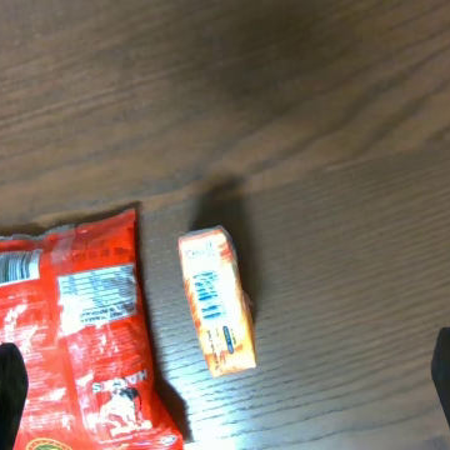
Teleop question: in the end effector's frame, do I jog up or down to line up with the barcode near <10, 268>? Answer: In the gripper's own frame, the vertical direction toward the barcode near <10, 268> is down.
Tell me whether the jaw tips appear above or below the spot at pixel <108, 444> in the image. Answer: The jaw tips appear above the spot at pixel <108, 444> in the image.
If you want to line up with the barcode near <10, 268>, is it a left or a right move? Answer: For the barcode near <10, 268>, it's left.
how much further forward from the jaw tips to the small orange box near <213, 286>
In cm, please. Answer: About 10.4 centimeters, forward only.
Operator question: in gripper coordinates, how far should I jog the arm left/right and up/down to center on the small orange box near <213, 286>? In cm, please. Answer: Move the gripper 0.4 centimeters to the left and 4.5 centimeters down.
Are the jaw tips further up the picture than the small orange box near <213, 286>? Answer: No.
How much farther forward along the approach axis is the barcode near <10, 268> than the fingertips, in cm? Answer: The barcode near <10, 268>: 13.1 centimeters.
